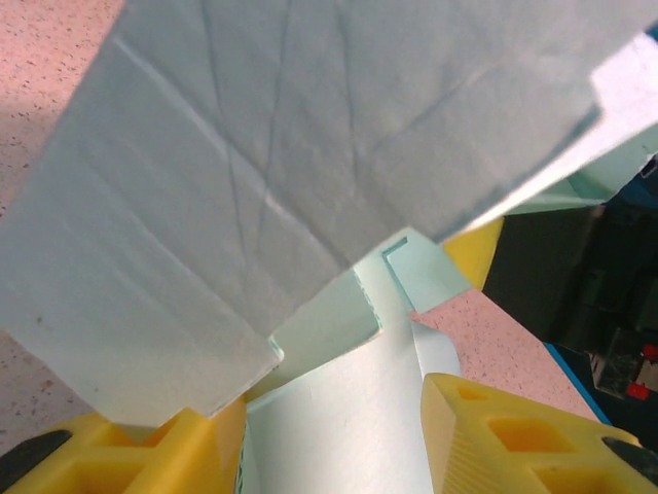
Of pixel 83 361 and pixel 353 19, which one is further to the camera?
pixel 83 361

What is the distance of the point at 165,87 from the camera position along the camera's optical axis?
50 mm

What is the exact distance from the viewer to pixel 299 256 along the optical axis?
55mm

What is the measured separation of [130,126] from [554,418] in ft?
0.265

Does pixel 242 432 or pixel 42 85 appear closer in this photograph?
pixel 242 432

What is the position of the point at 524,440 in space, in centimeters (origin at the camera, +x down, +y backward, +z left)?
(3.5, -7.1, -3.5)

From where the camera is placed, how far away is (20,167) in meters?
0.208

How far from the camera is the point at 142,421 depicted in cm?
7.0

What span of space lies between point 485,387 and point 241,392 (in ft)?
0.160

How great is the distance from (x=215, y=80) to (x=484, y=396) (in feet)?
0.235

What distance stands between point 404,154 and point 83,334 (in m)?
0.056

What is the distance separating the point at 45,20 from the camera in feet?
0.944

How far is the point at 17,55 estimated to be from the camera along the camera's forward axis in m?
0.252

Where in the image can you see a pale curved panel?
(340, 411)

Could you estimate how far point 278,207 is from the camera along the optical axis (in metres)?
0.053

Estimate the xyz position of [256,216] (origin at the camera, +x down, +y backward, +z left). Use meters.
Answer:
(-0.004, -0.054, 0.010)

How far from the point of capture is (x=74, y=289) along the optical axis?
2.36 inches

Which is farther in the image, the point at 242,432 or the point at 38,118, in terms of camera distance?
the point at 38,118
